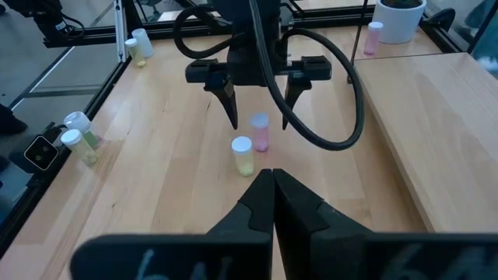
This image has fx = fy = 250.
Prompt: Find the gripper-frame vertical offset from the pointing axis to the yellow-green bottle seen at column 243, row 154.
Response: Go 81 mm down.

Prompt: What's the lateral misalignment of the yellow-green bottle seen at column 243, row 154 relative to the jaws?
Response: Maybe 16 mm left.

